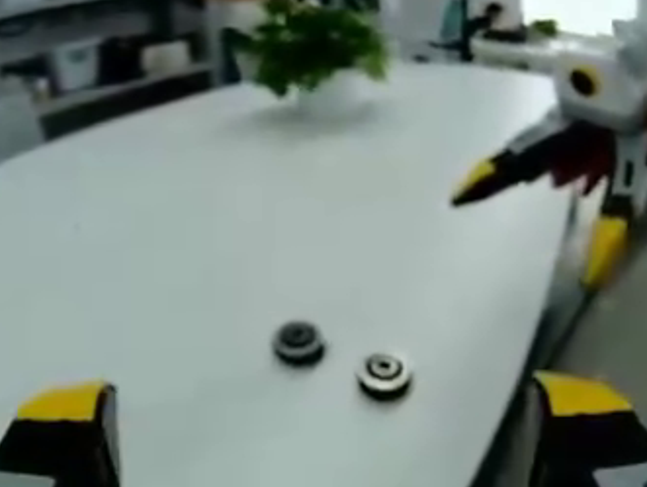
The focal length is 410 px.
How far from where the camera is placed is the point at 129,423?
289mm

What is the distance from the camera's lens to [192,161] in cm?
77.3

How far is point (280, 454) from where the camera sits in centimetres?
27.5

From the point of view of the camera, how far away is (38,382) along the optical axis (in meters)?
0.31

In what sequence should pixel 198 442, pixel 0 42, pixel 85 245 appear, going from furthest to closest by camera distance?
pixel 0 42 → pixel 85 245 → pixel 198 442

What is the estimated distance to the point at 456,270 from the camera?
1.494 feet

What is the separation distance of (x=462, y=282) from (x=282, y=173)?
1.272 ft

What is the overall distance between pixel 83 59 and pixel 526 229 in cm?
234.4

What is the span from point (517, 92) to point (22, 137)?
5.310 feet

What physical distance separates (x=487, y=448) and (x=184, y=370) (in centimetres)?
25.7

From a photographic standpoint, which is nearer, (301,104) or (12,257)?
(12,257)

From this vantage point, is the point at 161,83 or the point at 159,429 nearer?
the point at 159,429

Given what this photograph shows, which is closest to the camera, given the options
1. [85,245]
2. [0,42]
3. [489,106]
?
[85,245]

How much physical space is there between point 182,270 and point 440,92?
3.444 ft

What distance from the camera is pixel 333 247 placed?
506mm

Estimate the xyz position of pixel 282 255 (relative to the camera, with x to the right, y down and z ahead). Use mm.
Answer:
(-49, 14, 494)

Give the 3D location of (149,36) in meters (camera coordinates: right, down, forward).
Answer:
(-1.211, -1.407, 2.436)

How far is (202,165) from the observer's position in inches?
29.76

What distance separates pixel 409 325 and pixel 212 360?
0.18m

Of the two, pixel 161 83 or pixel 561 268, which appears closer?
pixel 561 268

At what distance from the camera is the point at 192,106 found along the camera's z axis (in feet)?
3.89

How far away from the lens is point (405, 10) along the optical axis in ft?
15.53

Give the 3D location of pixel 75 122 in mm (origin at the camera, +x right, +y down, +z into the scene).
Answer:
(-1608, -742, 2260)
